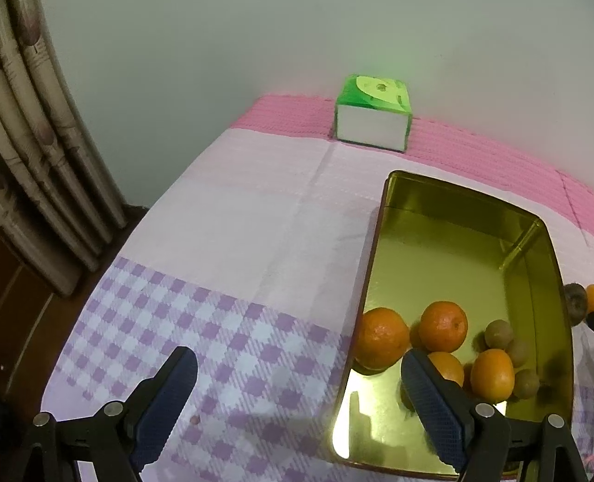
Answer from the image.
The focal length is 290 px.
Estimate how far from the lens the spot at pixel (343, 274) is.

Estimated at 22.9 cm.

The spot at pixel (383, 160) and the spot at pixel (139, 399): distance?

~34.3 cm

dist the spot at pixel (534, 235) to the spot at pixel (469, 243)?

I get 7.6 cm.

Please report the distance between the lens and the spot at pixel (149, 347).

19.3 cm.

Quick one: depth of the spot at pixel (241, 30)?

Roughly 38.5 cm from the viewpoint.

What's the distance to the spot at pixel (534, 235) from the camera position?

Close to 21.4 cm.

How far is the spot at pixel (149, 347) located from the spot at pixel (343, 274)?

About 17.0 cm.

